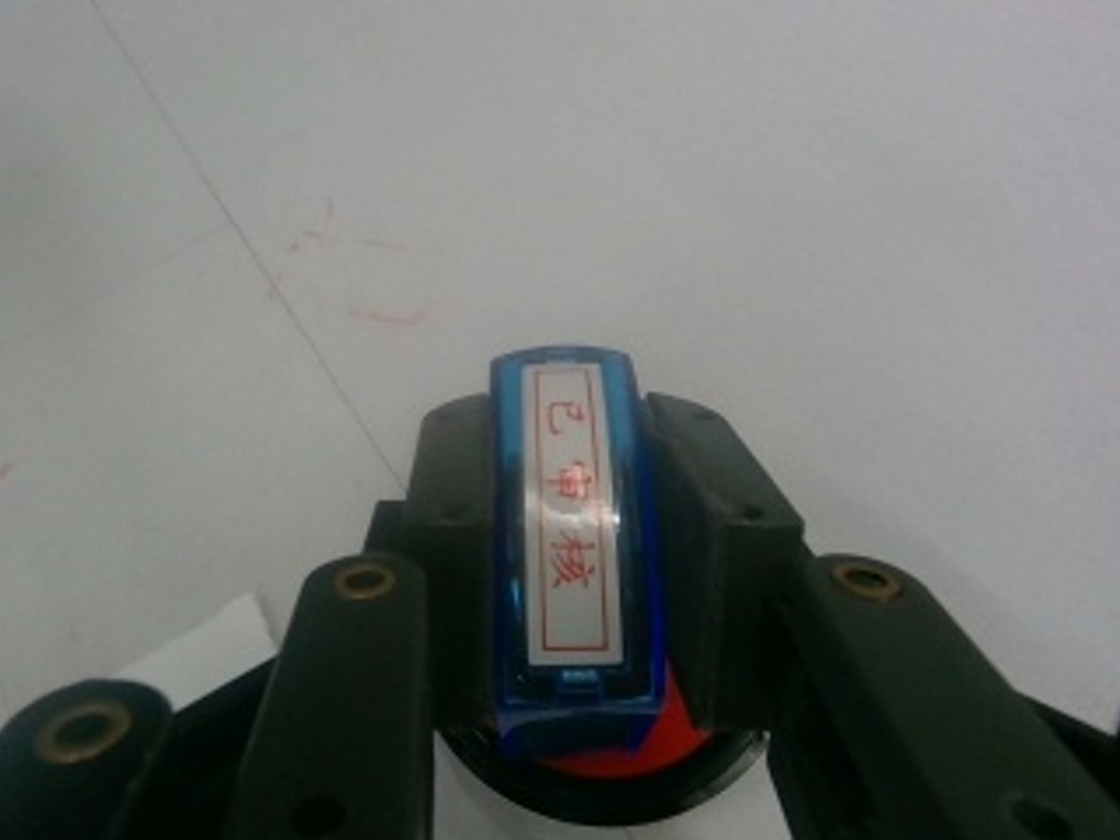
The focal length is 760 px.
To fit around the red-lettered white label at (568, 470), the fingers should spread 1.0 centimeters.
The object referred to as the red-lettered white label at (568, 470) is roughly 3.6 centimeters long.
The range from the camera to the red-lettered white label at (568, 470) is 9.0 centimeters.
